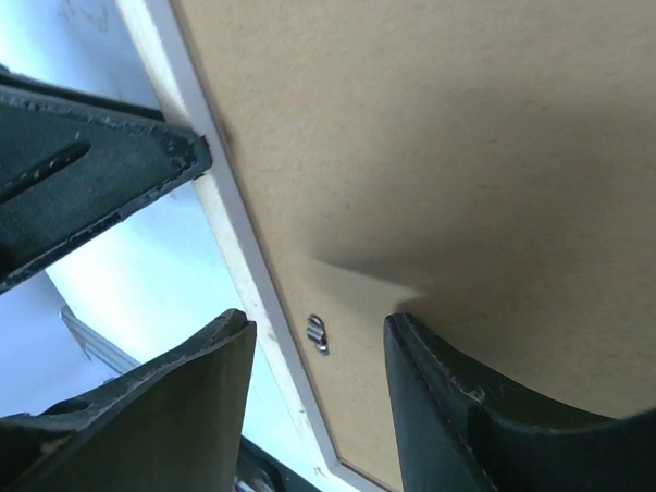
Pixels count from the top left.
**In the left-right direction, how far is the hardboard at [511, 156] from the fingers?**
Right 4.2cm.

